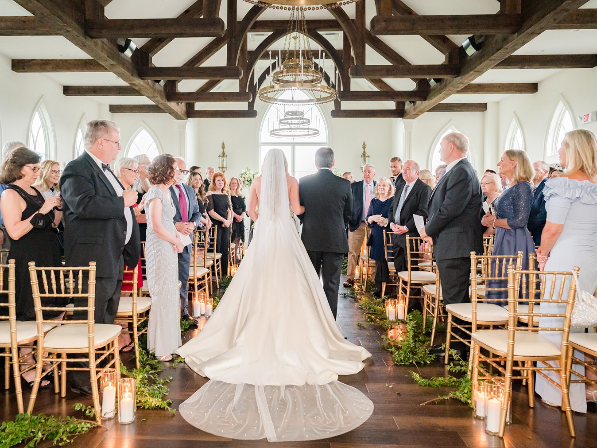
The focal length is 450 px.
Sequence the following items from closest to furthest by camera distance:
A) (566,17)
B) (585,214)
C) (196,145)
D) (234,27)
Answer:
(585,214), (566,17), (234,27), (196,145)

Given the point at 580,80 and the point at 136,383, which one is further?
the point at 580,80

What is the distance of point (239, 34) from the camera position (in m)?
9.29

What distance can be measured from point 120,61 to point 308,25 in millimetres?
5471

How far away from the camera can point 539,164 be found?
6.17m

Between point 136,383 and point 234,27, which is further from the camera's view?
point 234,27

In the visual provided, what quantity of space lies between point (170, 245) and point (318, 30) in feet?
30.1

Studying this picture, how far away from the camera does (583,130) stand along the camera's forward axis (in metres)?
3.11

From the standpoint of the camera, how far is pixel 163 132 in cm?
1384

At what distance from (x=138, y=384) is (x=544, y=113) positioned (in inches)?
414

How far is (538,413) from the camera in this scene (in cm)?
301

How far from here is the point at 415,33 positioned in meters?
6.22

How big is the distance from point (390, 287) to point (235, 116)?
7.48 m

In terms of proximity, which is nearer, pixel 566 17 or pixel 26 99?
pixel 566 17

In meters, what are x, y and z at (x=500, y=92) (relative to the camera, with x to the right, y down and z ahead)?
(4.75, -3.08, 10.70)

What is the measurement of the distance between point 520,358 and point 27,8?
227 inches

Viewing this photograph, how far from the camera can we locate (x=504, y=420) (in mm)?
2674

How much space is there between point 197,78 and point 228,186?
2.14 metres

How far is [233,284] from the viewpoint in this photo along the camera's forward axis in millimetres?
3919

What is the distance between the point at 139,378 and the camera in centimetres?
334

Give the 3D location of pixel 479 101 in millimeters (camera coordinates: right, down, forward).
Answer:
(5157, -3489, 12940)

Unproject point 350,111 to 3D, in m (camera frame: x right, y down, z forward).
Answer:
(1.43, -3.10, 12.57)

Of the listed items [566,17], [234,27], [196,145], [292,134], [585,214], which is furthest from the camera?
[196,145]
